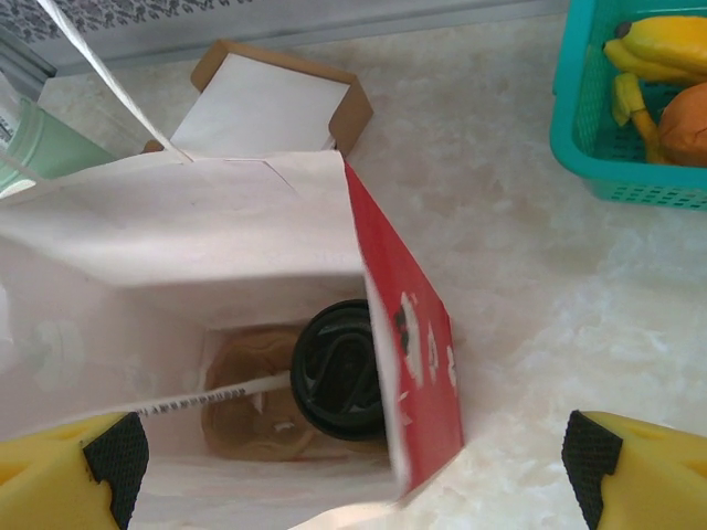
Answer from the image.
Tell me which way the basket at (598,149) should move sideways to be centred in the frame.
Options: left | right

left

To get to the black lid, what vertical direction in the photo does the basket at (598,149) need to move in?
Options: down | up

down

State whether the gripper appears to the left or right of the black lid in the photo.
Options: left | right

right

